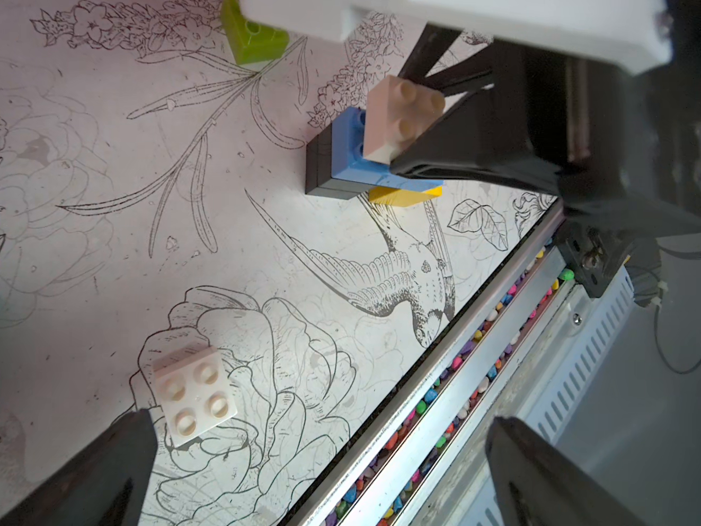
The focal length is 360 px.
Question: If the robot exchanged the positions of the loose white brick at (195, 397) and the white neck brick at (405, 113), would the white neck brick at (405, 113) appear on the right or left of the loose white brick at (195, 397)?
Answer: Left

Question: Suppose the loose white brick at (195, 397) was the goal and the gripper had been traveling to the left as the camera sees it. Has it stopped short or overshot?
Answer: Stopped short

